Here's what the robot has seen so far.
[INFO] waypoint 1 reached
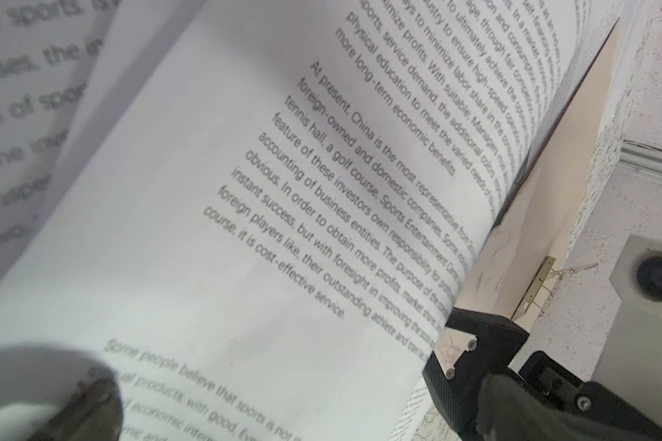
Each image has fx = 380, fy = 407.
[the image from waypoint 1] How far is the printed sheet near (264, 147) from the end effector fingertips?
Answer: 5.9 centimetres
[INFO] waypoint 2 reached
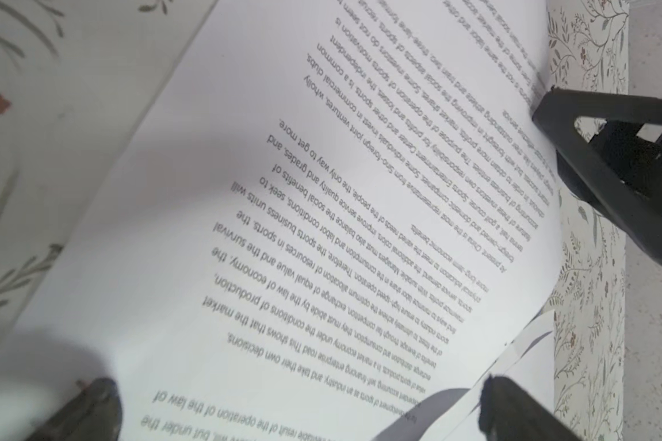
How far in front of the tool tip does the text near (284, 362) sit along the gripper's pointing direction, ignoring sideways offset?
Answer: 3.2 centimetres
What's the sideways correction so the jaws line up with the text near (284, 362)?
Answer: Left 0.7 centimetres
